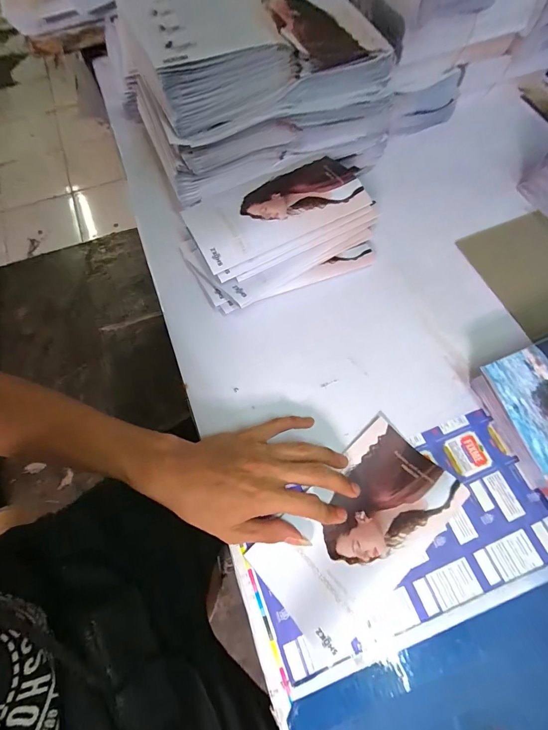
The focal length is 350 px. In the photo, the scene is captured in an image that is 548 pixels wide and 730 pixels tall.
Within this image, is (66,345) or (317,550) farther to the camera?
(66,345)

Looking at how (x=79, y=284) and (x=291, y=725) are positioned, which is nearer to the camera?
(x=291, y=725)

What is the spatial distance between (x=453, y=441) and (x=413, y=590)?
0.438ft

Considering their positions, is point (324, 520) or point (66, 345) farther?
point (66, 345)

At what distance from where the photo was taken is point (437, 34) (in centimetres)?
39.4

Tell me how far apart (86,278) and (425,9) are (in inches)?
56.29

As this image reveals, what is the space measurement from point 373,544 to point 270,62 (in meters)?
0.42

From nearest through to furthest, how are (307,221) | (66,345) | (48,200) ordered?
(307,221) < (66,345) < (48,200)

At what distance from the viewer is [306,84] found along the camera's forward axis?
324 mm

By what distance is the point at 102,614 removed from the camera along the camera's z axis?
0.36 metres

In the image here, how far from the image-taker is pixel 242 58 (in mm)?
292

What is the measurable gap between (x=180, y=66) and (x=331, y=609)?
0.44 m

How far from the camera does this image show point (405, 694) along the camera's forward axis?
0.26m

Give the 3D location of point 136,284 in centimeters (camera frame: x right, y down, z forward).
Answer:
(-55.3, -32.3, 142.0)

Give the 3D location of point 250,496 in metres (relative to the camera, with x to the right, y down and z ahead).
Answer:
(-0.018, 0.102, 0.275)

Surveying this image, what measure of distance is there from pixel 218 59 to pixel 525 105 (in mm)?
495

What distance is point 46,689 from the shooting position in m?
0.27

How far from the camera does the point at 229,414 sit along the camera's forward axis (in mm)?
350

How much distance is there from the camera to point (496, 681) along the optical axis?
0.872ft

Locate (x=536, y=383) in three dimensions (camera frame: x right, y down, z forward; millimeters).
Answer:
(235, 16, 317)

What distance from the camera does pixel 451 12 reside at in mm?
378

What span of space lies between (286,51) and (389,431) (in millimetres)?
346

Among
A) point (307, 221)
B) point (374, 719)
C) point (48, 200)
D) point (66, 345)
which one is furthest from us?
point (48, 200)
